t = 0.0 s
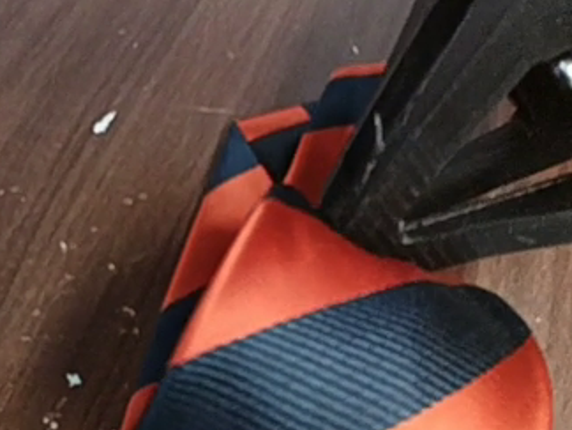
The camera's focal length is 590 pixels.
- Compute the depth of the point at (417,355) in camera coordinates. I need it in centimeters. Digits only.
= 8.4
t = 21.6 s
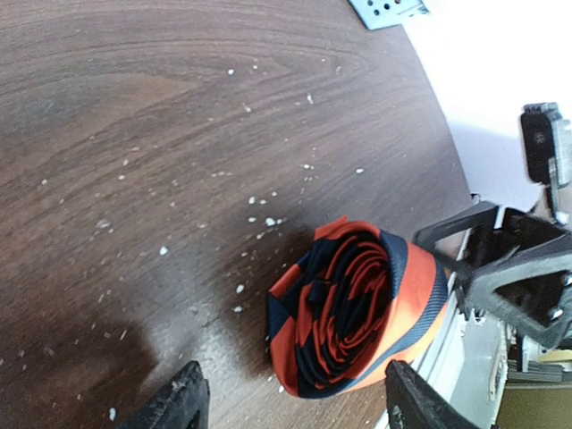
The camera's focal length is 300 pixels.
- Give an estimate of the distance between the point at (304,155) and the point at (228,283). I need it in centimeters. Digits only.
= 9.6
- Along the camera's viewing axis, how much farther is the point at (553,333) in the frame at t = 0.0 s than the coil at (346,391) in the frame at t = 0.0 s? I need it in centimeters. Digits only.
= 9.6
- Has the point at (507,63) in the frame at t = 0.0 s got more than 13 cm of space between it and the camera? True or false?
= false
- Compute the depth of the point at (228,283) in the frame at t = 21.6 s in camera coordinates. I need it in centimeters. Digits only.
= 13.7
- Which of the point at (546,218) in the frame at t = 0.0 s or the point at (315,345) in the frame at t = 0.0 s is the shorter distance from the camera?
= point at (315,345) in the frame at t = 0.0 s
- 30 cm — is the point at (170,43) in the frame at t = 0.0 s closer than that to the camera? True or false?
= true
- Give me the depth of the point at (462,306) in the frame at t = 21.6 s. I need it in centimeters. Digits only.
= 35.8
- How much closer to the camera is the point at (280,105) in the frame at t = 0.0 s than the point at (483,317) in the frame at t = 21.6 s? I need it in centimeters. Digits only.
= 25.7
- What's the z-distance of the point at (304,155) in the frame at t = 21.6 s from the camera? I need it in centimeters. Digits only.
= 19.0
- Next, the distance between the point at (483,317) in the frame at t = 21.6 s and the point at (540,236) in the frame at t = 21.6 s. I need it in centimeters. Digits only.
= 38.0
